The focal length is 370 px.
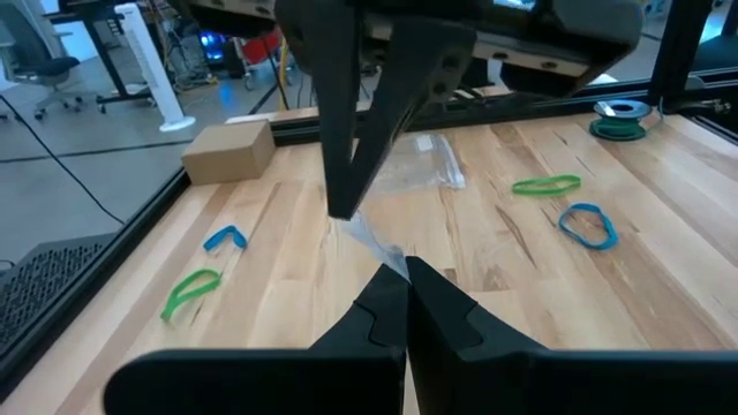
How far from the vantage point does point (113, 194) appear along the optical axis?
2216mm

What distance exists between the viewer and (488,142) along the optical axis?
538 mm

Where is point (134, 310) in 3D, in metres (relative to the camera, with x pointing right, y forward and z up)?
(-0.224, 0.349, -0.094)

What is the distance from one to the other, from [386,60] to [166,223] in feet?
1.428

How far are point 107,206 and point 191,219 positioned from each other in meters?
2.061

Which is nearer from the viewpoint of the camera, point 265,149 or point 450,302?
point 450,302

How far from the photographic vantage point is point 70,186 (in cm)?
239.1

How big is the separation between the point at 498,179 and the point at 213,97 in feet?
12.333

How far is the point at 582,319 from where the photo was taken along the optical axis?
278mm

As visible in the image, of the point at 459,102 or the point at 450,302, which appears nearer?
the point at 450,302

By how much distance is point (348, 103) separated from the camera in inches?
5.48

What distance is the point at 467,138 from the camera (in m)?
0.554

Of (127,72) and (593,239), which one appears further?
(127,72)

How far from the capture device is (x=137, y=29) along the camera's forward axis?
2.739 metres

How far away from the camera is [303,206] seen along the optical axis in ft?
1.516

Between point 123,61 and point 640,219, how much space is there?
4.511m

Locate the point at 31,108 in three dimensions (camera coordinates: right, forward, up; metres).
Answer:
(-3.476, 3.777, 1.043)
